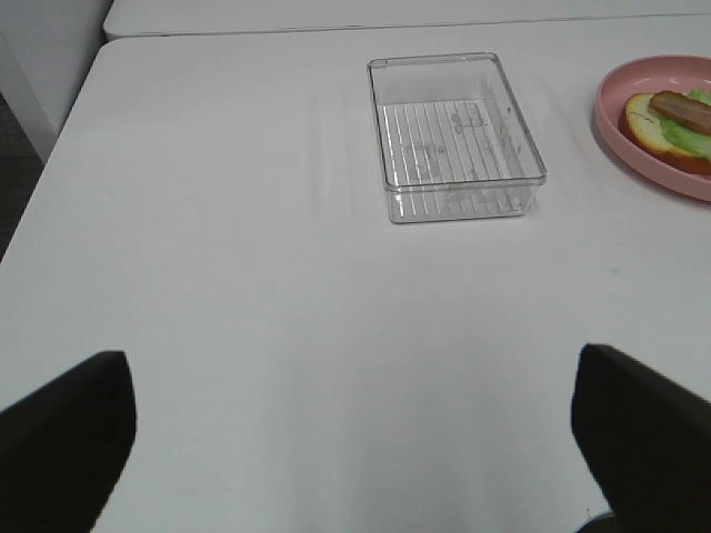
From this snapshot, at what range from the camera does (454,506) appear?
1.081ft

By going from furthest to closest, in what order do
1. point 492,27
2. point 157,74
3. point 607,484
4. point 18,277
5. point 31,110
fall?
1. point 492,27
2. point 157,74
3. point 31,110
4. point 18,277
5. point 607,484

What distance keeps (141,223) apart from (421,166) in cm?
26.1

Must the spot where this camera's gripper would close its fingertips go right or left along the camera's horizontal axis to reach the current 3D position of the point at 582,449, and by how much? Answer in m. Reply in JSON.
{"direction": "right", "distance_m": 0.049}

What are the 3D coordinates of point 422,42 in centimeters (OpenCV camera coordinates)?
(8.4, -24.3, 67.0)

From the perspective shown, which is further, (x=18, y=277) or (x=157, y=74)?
(x=157, y=74)

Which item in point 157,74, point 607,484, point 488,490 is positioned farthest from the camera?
point 157,74

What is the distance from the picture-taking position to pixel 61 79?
58.7 cm

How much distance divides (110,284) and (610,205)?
0.430 meters

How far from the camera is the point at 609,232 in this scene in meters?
0.469

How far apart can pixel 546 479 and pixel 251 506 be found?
180mm

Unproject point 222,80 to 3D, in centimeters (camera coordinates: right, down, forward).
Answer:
(-14.7, -18.3, 62.2)

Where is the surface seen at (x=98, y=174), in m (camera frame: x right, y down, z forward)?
(-0.242, -0.064, 0.524)

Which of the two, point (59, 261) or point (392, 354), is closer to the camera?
point (392, 354)

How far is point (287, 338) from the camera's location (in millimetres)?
406

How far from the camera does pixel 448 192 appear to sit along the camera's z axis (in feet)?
1.511

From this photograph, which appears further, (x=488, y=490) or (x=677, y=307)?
(x=677, y=307)

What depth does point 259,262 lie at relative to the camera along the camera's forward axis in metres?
0.452

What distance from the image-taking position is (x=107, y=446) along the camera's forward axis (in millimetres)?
108

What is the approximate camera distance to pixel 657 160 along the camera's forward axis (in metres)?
0.483

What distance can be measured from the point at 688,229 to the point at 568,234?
0.336 ft

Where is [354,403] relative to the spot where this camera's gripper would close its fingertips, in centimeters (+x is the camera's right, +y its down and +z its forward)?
(0.1, 7.8, 25.2)

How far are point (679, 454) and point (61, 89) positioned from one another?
0.645 meters

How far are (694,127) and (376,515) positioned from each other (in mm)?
439

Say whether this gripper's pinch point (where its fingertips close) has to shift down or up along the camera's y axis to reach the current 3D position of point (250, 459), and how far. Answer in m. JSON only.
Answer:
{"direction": "down", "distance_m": 0.106}

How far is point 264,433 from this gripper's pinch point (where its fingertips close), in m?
0.264

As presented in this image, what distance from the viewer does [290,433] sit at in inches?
14.15
